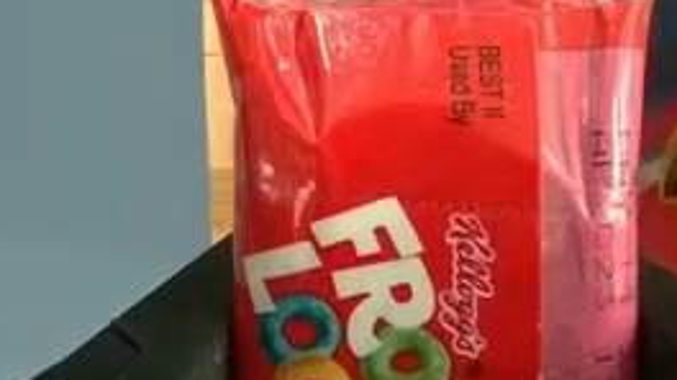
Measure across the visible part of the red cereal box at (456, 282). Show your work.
True span ≈ 3.8 cm
Edges: (237, 282), (634, 282)
Span in the image = 634 - 237 = 397 px
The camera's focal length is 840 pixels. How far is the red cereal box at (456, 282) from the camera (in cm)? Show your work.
Distance = focal length × true span / span in the image = 840 × 3.8 / 397 = 8.0 cm
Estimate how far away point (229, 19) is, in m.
0.08
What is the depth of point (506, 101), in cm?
7.9
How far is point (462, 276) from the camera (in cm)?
7.8
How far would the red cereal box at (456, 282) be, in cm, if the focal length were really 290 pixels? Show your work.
Distance = focal length × true span / span in the image = 290 × 3.8 / 397 = 2.8 cm
